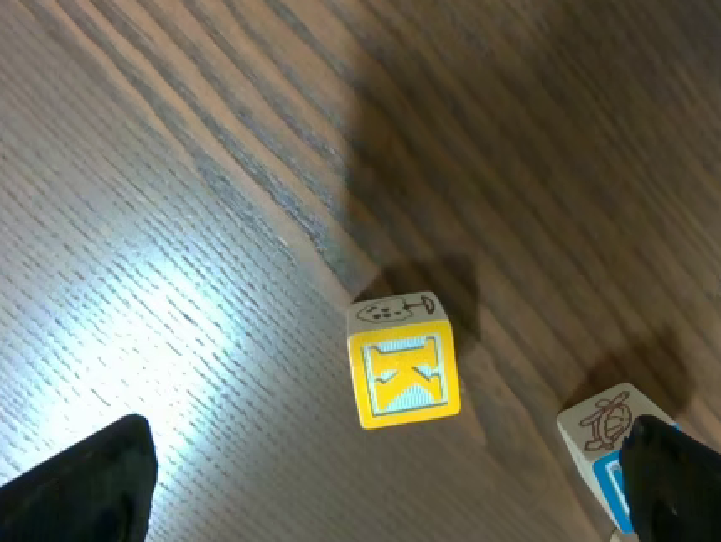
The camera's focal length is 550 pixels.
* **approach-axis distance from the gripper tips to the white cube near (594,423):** 2.7 in
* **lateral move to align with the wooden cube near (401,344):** right: 0.2 in
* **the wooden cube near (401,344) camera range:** 6.1 in
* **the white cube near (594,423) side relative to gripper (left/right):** right
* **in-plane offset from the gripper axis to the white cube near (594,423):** right: 2.8 in and down: 2.3 in
